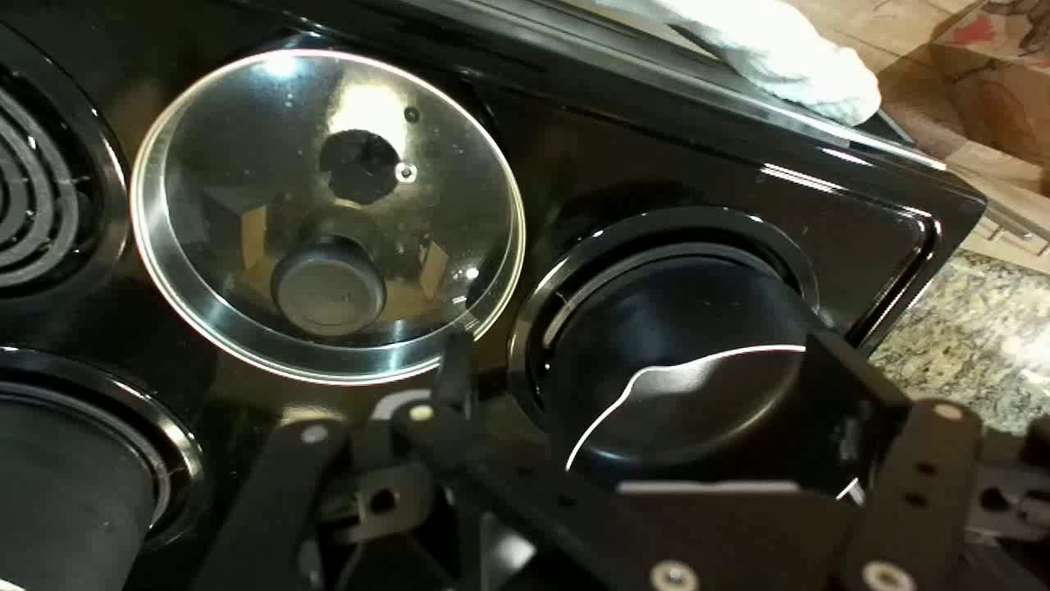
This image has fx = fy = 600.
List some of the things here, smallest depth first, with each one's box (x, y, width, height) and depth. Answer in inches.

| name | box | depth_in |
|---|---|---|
| glass pot lid | [130, 49, 394, 335] | 12.6 |
| black electric stove | [0, 0, 984, 589] | 13.5 |
| black cooking pot | [509, 206, 350, 286] | 13.6 |
| white cloth towel | [591, 0, 290, 126] | 15.2 |
| cardboard box | [930, 0, 120, 165] | 46.9 |

